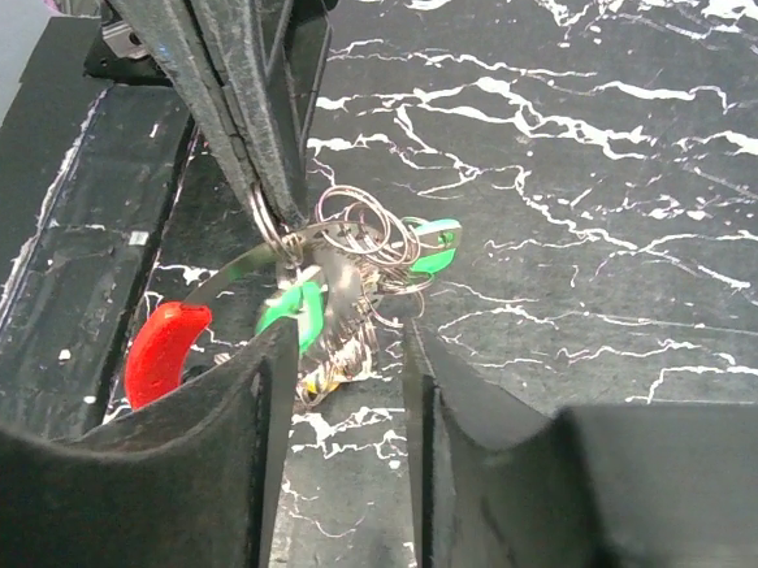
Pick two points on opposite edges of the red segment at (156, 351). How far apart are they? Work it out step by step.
True size ≈ 1.6 cm
Edges: (134, 340), (183, 364)
Apparent size = sqrt((183 - 134)^2 + (364 - 340)^2) = 55 px
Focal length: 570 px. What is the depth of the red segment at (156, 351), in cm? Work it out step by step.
Distance = focal length * true size / apparent size = 570 * 1.6 / 55 = 16.6 cm
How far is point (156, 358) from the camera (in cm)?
16.1
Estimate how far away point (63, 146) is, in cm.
35.2
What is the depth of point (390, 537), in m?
0.252
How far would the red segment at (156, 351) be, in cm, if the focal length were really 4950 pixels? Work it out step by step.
Distance = focal length * true size / apparent size = 4950 * 1.6 / 55 = 144.0 cm
